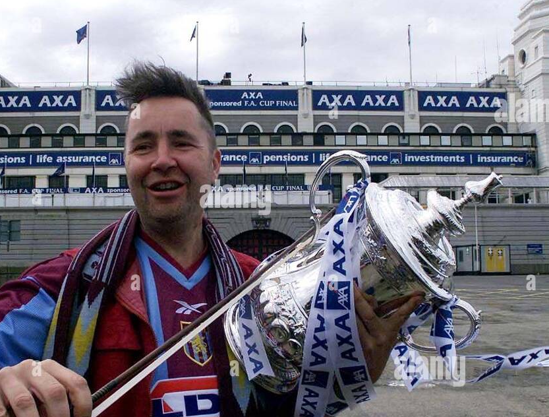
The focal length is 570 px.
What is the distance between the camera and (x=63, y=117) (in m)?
49.8

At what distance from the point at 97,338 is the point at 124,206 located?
126ft

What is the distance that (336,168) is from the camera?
47.6 m

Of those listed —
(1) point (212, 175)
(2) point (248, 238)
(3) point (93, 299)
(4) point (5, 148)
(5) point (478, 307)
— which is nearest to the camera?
(3) point (93, 299)

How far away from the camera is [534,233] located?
41338 mm

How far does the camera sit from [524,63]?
5416 cm

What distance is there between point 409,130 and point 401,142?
2621mm

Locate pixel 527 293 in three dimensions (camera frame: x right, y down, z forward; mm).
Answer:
(9459, 3193, 22124)

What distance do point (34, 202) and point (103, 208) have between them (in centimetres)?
506

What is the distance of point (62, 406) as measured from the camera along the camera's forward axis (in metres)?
1.02

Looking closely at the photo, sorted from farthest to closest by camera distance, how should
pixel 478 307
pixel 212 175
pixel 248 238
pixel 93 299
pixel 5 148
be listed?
pixel 5 148 > pixel 248 238 > pixel 478 307 > pixel 212 175 > pixel 93 299

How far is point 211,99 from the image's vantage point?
49.2 m

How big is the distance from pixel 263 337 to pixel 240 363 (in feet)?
0.33

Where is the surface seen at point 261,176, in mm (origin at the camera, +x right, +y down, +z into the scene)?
(-1087, -2668, 48284)

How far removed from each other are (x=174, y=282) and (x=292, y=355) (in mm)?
423

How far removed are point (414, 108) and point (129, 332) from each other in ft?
176

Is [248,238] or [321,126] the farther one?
[321,126]

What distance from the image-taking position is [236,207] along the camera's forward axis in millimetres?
39158

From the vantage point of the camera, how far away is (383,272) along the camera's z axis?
1.57 meters

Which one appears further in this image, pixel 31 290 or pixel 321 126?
pixel 321 126

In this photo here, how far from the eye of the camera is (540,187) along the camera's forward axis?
32.4 meters

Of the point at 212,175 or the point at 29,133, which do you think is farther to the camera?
the point at 29,133

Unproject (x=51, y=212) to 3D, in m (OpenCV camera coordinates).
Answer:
(-15.32, 0.29, 38.52)
